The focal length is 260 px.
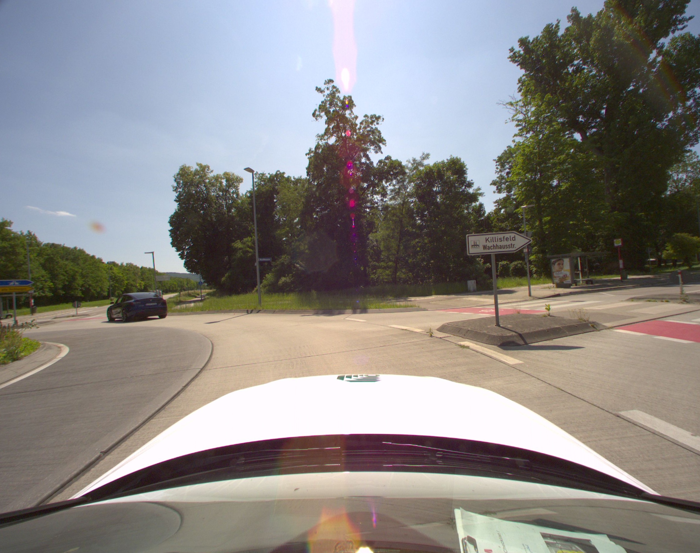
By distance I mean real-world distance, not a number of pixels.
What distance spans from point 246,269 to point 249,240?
13.4ft

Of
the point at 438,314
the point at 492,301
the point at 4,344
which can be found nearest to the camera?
the point at 4,344

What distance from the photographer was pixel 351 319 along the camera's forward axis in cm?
1055

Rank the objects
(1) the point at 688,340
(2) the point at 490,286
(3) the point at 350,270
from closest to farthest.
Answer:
(1) the point at 688,340
(2) the point at 490,286
(3) the point at 350,270

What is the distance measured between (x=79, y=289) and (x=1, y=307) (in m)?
54.6

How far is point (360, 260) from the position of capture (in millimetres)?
26398

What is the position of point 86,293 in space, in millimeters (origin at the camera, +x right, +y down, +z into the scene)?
(-75039, 5158, 73242)

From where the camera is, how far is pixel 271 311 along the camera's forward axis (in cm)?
1460

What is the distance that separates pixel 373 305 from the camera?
13381 millimetres

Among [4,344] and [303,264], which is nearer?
[4,344]

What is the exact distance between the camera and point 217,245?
142ft

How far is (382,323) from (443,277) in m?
19.1

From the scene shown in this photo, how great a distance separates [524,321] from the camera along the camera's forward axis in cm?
664

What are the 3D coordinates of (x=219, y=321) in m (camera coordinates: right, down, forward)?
(-6.15, 2.07, 11.88)

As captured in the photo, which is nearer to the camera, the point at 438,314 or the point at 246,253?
the point at 438,314

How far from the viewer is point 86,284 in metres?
68.0

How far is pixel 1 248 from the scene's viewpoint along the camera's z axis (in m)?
41.9

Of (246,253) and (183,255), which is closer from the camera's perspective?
(246,253)

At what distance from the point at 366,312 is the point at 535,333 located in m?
7.54

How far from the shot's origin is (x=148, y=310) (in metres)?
14.0

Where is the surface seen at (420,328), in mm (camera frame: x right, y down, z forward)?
(1892, 1536, 7614)

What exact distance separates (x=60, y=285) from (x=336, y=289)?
69.8 meters

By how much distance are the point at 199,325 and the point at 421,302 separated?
11402mm
